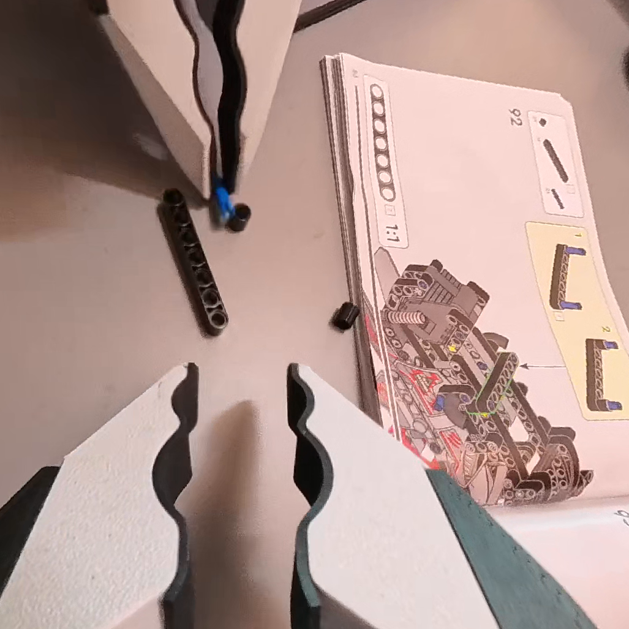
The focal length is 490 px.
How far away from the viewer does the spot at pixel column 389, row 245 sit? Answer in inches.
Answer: approximately 8.5 inches
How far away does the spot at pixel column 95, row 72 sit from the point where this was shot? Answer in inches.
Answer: approximately 7.9 inches
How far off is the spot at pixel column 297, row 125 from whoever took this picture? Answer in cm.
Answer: approximately 22.8 centimetres
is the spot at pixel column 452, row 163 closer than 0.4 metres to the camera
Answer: yes
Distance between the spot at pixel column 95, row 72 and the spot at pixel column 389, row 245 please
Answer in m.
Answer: approximately 0.133 metres
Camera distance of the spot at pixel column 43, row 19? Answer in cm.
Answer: approximately 20.2 centimetres
